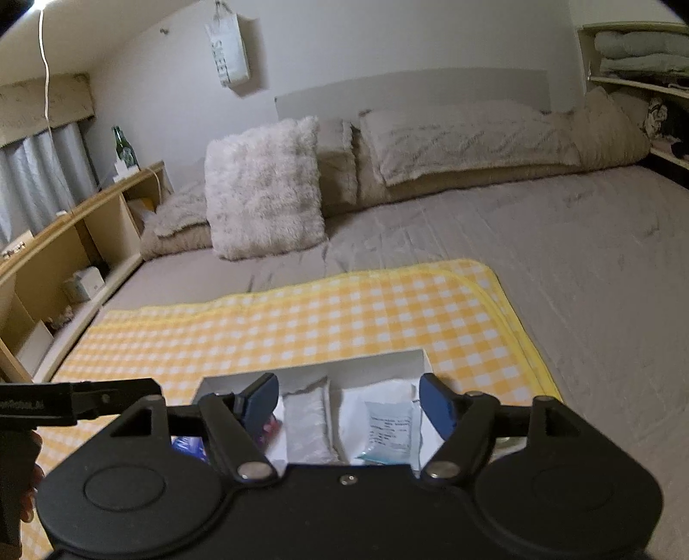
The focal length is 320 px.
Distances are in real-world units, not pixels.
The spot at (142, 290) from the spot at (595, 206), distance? 130.2 cm
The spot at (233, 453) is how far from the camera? 6.0 cm
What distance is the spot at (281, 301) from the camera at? 62.5 cm
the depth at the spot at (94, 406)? 11.8 cm
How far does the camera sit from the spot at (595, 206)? 65.1 cm
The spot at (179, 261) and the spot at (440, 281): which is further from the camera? the spot at (179, 261)
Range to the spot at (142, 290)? 80.8 cm
